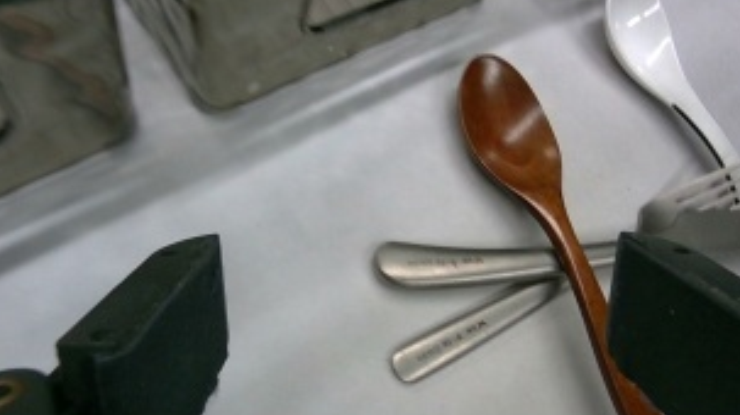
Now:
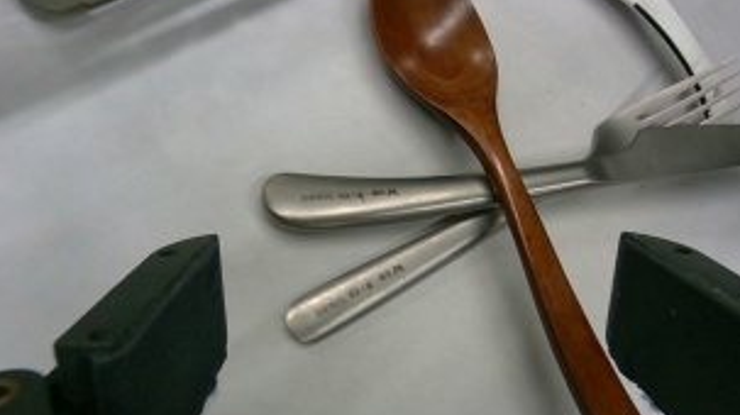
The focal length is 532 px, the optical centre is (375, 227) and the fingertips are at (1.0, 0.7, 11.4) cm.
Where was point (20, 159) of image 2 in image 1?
[190, 224]
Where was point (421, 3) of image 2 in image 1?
[498, 103]
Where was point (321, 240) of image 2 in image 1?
[420, 298]
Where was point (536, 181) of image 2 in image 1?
[593, 254]
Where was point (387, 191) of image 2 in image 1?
[474, 259]
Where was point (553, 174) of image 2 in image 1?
[608, 249]
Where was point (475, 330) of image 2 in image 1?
[543, 378]
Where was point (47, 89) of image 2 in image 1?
[210, 167]
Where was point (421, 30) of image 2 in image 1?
[498, 125]
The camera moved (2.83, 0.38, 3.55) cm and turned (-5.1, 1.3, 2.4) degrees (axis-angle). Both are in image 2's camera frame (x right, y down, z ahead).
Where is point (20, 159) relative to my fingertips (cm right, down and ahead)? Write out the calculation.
Same point in image 1: (190, 224)
Lens distortion: small
With the camera's turn undone = (190, 224) rotated by (5.1, -1.3, -2.4) degrees = (175, 184)
Shift in x = 175 − 20 = 155 px
Pixels from centre = 175 − 375 = -200 px
Depth = (focal length × move right − pixels from centre × move ahead) / shift = (532 × 2.83 − (-200) × 3.55) / 155 = (1505.56 − (-710)) / 155 = 2215.56 / 155 = 14.3 cm
Right of the camera ≈ -9.7 cm
Down from the camera ≈ -1.8 cm
From the fingertips = (right, down, depth) − fingertips = (-9.7, -1.8, 14.3) − (1.0, 0.7, 11.4) = (-10.7, -2.5, 2.9) cm
Is that point where the fingertips would close? no
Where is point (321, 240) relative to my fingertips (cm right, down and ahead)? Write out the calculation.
Same point in image 1: (420, 298)
Lens distortion: small
With the camera's turn undone = (420, 298) rotated by (5.1, -1.3, -2.4) degrees = (409, 249)
Shift in x = 409 − 321 = 88 px
Pixels from centre = 409 − 375 = 34 px
Depth = (focal length × move right − pixels from centre × move ahead) / shift = (532 × 2.83 − 34 × 3.55) / 88 = (1505.56 − 120.7) / 88 = 1384.86 / 88 = 15.7 cm
Right of the camera = (x − centre x) × depth / focal length = (321 − 375) × 15.7 / 532 = -1.6 cm
Down from the camera = (y − centre y) × depth / focal length = (240 − 227) × 15.7 / 532 = 0.4 cm
From the fingertips = (right, down, depth) − fingertips = (-1.6, 0.4, 15.7) − (1.0, 0.7, 11.4) = (-2.6, -0.3, 4.3) cm
Is that point where the fingertips would close? no
